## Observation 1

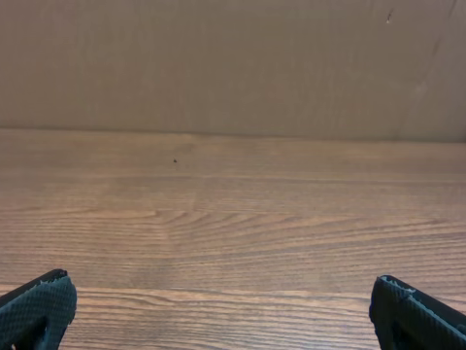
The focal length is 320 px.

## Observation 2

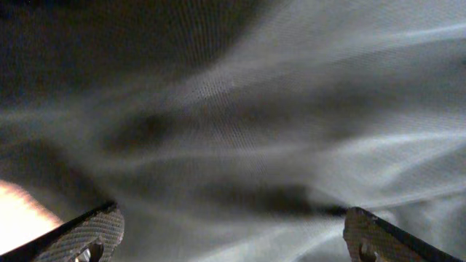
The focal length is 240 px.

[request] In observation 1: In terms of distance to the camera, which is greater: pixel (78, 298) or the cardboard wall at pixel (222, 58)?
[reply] The cardboard wall at pixel (222, 58).
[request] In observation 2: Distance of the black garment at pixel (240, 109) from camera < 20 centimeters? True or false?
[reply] True.
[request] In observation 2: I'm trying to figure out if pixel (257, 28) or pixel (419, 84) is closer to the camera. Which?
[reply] Pixel (257, 28).
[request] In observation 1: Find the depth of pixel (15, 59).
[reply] 53.6 centimeters.
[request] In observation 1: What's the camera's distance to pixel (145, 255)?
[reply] 33.2 centimeters.
